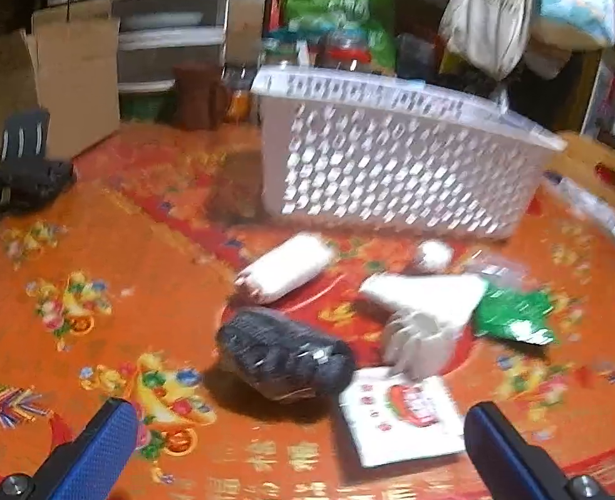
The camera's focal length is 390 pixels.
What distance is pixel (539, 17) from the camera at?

It's about 726 mm away.

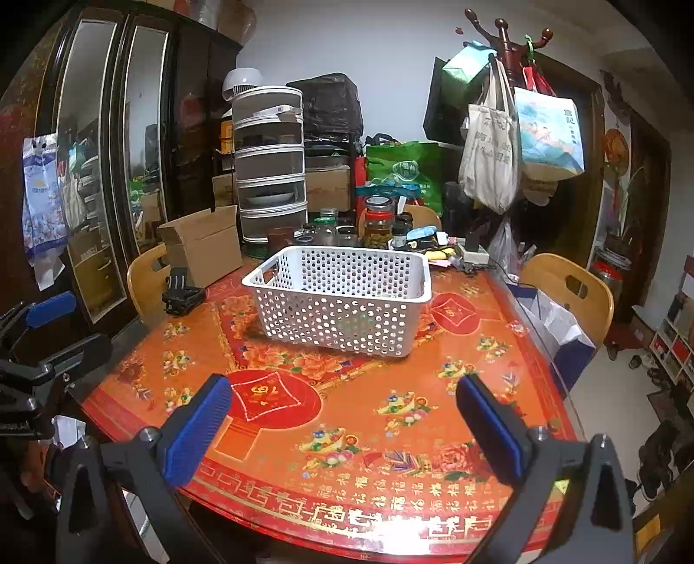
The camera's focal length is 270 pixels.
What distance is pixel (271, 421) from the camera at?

It's about 328 mm away.

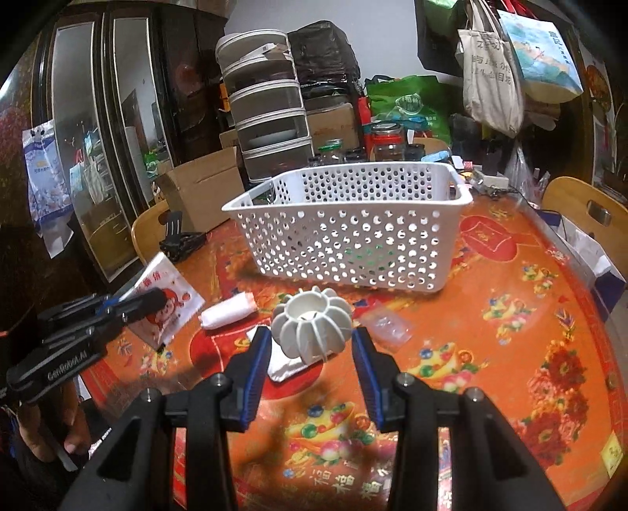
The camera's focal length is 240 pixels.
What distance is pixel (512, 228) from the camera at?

It's about 347 mm away.

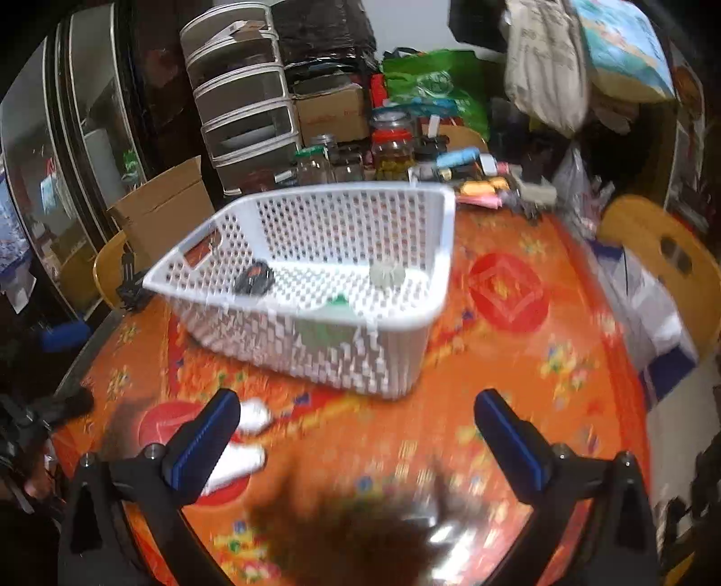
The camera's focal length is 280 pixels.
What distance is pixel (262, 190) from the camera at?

It's about 498 mm away.

